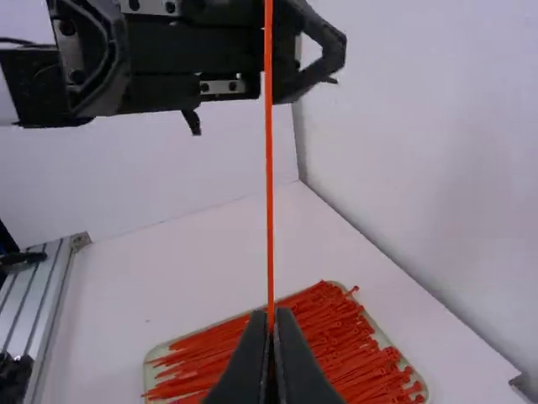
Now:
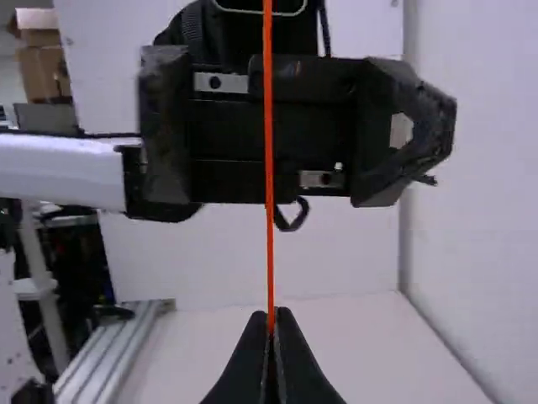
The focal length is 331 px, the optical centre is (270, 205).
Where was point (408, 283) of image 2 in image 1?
[307, 171]
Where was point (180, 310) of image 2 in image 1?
[95, 242]
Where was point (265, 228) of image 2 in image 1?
[166, 142]
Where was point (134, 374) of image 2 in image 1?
[65, 306]
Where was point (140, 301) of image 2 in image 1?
[48, 242]
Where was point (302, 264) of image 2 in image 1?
[210, 172]
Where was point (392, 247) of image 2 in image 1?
[289, 142]
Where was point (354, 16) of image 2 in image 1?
out of view
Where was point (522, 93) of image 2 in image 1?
out of view
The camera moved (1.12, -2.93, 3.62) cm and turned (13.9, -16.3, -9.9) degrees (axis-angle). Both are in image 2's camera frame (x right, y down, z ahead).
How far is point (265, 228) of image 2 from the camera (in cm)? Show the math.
Same point in image 1: (166, 142)
Lens distortion: small
Without the rotation = (166, 142) rotated by (-13.9, 16.3, 9.9) degrees = (269, 216)
Parallax in y = 216 − 228 = -12 px
Pixels from centre = 216 − 205 = 11 px
Depth = (focal length × move down − pixels from centre × move ahead) ÷ parallax = (331 × (-2.93) − 11 × 3.62) ÷ (-12) = (-969.83 − 39.82) ÷ (-12) = -1009.65 ÷ (-12) = 84.1 cm
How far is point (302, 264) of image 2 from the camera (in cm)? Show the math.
Same point in image 1: (210, 172)
Lens distortion: small
Without the rotation = (210, 172) rotated by (-13.9, 16.3, 9.9) degrees = (304, 251)
Parallax in y = 251 − 264 = -13 px
Pixels from centre = 251 − 205 = 46 px
Depth = (focal length × move down − pixels from centre × move ahead) ÷ parallax = (331 × (-2.93) − 46 × 3.62) ÷ (-13) = (-969.83 − 166.52) ÷ (-13) = -1136.35 ÷ (-13) = 87.4 cm
